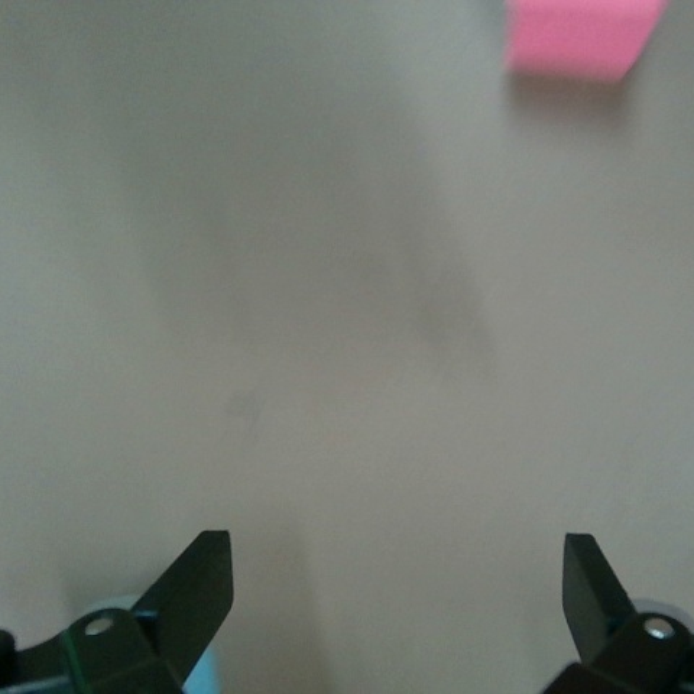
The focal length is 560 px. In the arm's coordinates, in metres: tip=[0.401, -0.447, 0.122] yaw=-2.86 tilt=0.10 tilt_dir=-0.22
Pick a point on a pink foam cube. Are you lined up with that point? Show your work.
Pink foam cube: at (593, 39)
Spot straight below the gripper: (436, 461)
Gap right in the image ≈ 0.075 m
Gap up in the image ≈ 0.193 m
Image right, in the arm's axes = (cos(yaw), sin(yaw)) = (cos(-2.86), sin(-2.86)) = (-0.961, -0.278)
Image up, in the arm's axes = (-sin(yaw), cos(yaw)) = (0.278, -0.961)
Move = gap right × image right + gap up × image up = 0.075 × (-0.961, -0.278) + 0.193 × (0.278, -0.961) = (-0.018, -0.206) m
Target = tip + move = (0.401, -0.447) + (-0.018, -0.206) = (0.383, -0.653) m
Length of the move = √((-0.018)² + (-0.206)²) = 0.207 m
Lined up (within 0.02 m)? 0.207 ≥ 0.02, so no
